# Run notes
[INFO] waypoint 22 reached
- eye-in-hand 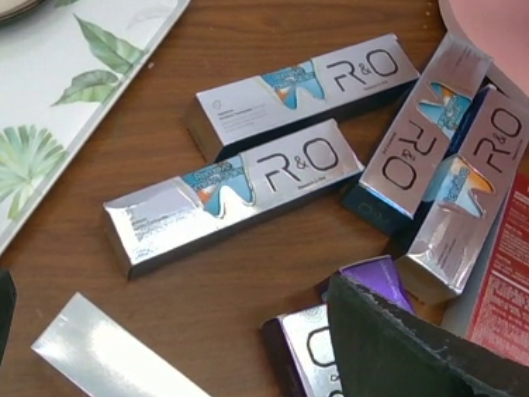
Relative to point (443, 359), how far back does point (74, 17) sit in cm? 34.2 cm
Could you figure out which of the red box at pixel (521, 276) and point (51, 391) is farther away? the red box at pixel (521, 276)
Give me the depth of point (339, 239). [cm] 43.1 cm
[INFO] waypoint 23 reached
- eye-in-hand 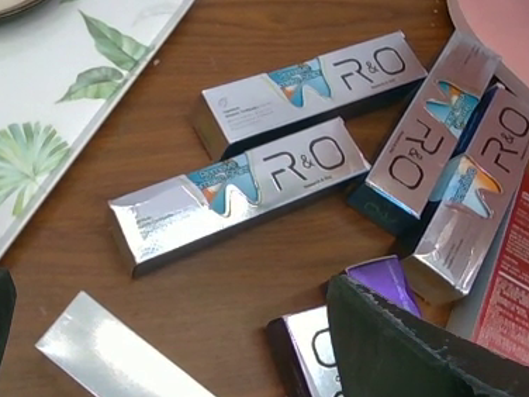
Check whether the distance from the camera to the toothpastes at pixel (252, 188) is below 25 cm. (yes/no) no
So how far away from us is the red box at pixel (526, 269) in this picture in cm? 41.5 cm
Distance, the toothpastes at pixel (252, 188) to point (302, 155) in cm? 4.8 cm
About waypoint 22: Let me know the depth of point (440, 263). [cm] 39.8 cm
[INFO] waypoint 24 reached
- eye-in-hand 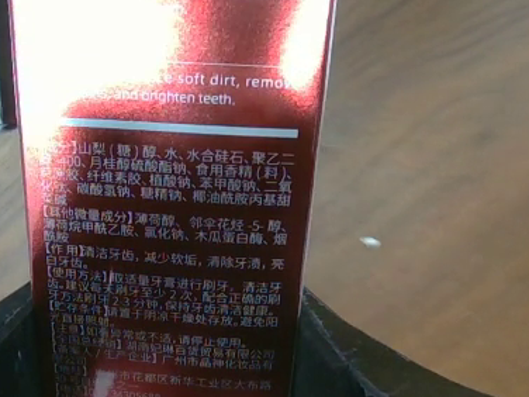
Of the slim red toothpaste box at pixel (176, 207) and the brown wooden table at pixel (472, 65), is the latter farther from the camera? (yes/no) yes
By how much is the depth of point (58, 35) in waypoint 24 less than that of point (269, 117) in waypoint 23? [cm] 31.2 cm
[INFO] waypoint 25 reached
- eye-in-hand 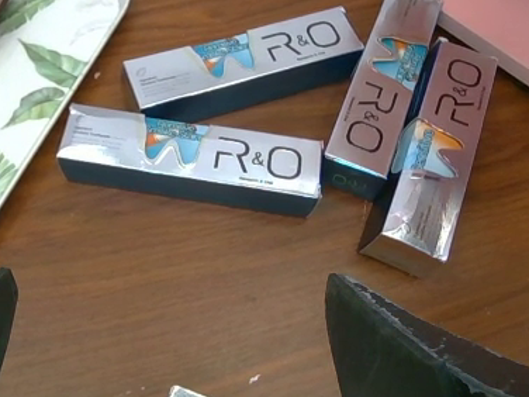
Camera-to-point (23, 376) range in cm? 34.2 cm
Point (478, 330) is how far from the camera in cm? 40.1 cm
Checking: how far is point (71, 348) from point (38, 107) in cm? 19.2 cm
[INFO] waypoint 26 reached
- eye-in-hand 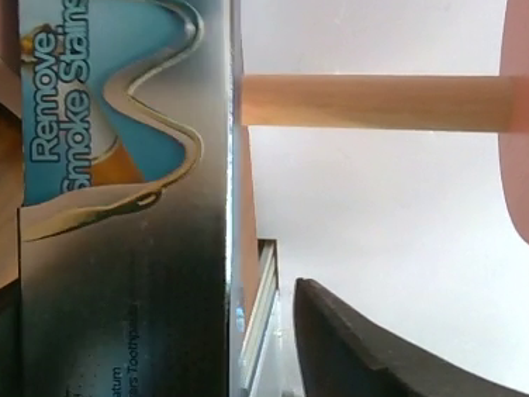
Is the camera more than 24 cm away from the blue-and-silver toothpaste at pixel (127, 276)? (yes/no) no
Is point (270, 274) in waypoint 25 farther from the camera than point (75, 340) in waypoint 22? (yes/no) yes
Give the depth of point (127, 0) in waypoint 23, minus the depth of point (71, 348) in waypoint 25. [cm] 9.7 cm
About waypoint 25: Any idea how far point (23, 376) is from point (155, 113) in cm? 20.6 cm
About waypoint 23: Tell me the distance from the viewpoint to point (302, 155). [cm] 39.8 cm
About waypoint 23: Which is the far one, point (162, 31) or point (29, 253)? point (162, 31)
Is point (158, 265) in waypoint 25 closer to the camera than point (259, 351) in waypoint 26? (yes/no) yes
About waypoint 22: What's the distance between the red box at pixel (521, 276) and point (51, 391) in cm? 33.4 cm
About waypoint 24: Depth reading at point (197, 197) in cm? 10.3 cm
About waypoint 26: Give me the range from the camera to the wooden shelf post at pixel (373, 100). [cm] 30.3 cm
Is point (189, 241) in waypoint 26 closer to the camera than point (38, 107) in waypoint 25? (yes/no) yes
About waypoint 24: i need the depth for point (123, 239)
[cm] 10.5 cm
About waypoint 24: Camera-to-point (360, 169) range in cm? 19.7 cm
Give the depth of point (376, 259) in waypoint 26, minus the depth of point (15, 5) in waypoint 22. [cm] 25.7 cm
